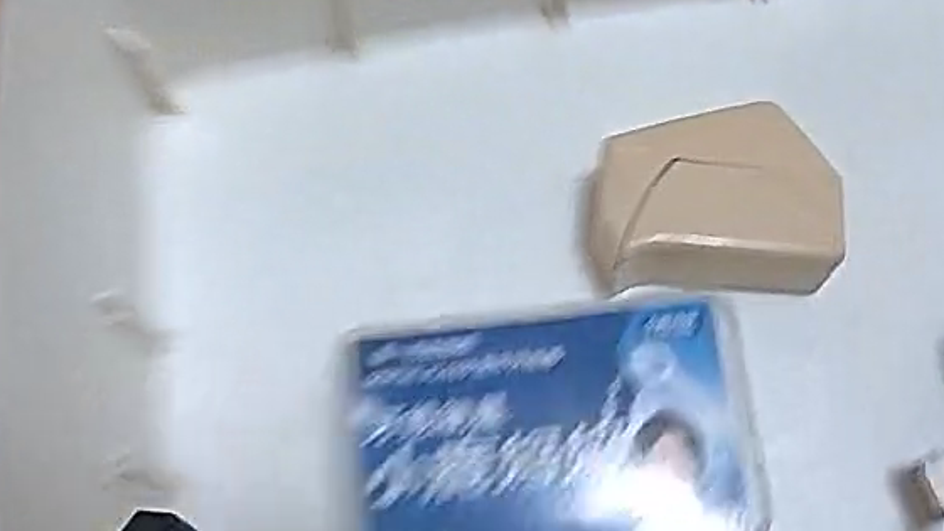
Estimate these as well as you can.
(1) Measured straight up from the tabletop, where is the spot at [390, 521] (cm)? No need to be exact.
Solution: Its height is 3 cm.
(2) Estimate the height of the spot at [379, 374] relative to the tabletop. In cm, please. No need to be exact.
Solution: It's 4 cm up.
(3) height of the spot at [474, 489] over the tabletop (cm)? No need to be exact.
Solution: Its height is 3 cm.
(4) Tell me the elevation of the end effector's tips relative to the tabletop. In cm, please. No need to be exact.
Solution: The drop is 11 cm.
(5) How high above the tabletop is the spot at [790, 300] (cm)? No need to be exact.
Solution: Its height is 0 cm.
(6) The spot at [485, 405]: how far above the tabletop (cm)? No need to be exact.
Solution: Its height is 3 cm.
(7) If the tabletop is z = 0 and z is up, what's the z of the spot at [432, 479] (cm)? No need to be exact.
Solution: It's 3 cm up.
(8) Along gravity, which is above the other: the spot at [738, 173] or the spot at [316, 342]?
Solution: The spot at [738, 173] is higher.
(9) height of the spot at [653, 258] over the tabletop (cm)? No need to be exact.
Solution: Its height is 2 cm.
